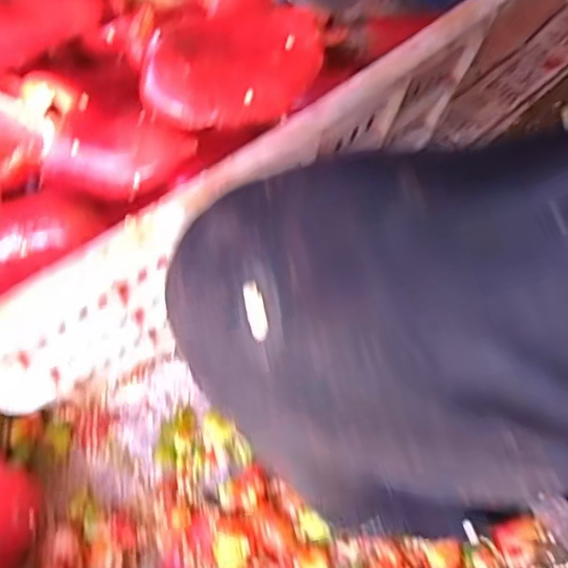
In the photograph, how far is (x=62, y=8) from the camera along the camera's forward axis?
0.379 metres

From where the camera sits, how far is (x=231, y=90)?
0.361m

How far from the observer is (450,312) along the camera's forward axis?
171 mm

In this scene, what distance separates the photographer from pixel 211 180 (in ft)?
1.137

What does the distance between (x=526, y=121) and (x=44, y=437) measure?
60.3 centimetres

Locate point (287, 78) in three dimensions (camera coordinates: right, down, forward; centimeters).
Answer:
(0.2, -13.1, 37.1)

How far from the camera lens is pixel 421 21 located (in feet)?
1.292

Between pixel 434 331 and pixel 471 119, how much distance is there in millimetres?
581

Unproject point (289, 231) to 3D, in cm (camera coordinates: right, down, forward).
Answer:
(0.1, -1.5, 16.4)

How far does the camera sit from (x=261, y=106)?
37.1 centimetres

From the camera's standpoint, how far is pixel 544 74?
688 mm

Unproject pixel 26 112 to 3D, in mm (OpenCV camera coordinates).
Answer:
(-167, -112, 365)

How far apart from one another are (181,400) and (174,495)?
0.263ft

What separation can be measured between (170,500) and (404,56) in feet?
1.386

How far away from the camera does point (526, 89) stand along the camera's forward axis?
68.8cm

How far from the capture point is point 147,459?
22.82 inches
